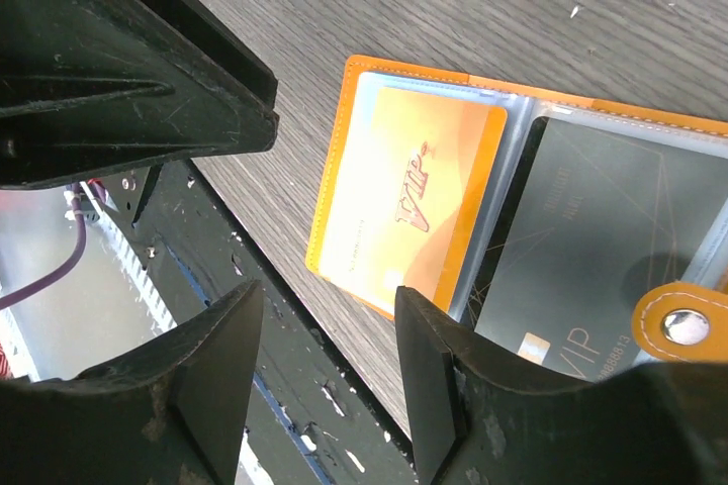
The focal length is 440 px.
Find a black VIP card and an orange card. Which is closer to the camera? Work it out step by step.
Black VIP card: at (618, 197), depth ~ 12.8 cm
Orange card: at (418, 156), depth ~ 17.0 cm
Depths: 12.8 < 17.0
Answer: black VIP card
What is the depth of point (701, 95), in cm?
12.1
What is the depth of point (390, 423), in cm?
21.2
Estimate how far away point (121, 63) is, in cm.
11.1
